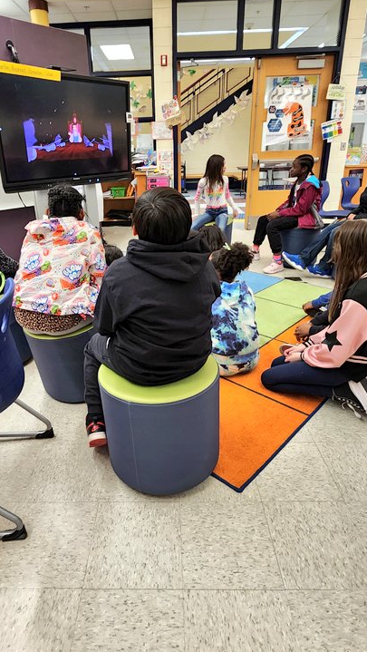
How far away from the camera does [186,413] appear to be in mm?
1480

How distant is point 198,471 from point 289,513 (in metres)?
0.37

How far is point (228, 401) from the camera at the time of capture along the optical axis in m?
2.25

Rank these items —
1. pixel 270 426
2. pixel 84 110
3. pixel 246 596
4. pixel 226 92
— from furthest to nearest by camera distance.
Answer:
pixel 226 92, pixel 84 110, pixel 270 426, pixel 246 596

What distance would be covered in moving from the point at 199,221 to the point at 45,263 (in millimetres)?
2621

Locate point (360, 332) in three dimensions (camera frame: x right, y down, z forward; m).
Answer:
(0.79, 0.02, 1.89)

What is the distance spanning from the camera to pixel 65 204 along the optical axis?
2.07 metres

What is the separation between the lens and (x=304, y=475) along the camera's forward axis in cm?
179

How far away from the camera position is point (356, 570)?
1.41 metres

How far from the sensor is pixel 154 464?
1.57m

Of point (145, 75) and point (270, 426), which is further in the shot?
point (145, 75)

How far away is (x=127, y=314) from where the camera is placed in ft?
4.62

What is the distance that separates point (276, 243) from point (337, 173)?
8.50ft

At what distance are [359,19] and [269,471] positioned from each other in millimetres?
6175

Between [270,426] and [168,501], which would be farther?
[270,426]

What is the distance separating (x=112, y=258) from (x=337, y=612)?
2135 mm

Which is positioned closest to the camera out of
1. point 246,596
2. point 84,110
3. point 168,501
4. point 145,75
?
point 246,596

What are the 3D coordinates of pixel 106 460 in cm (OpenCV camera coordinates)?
(-36, 61, 186)

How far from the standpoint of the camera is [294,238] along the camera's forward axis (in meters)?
4.29

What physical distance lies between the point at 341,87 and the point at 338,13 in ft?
3.05

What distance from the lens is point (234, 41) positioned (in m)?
5.48

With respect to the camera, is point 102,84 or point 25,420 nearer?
point 25,420

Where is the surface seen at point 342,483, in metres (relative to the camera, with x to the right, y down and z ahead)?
(0.65, 0.64, 1.75)
